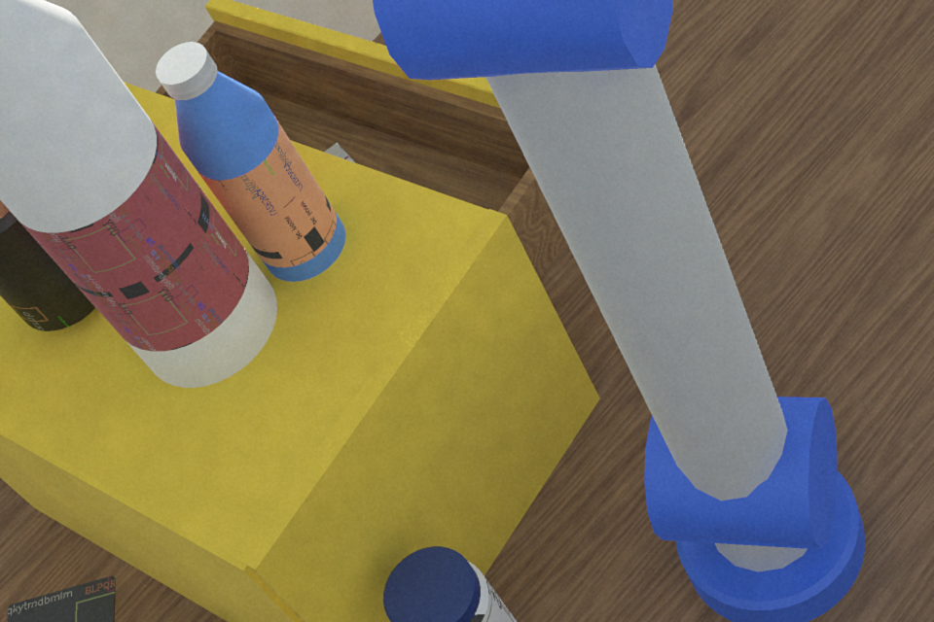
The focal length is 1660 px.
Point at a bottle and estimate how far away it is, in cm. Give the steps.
Position in the image: (251, 166)
Endpoints: (208, 185), (285, 134)
Size in the image = √((285 - 208)² + (185 - 134)²) = 92 px
Actual size ≈ 5.2 cm
Depth = focal length × actual size / size in the image = 1660 × 5.2 / 92 = 93.8 cm
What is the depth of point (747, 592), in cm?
98.2
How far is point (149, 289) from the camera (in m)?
0.903
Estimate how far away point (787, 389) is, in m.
1.092
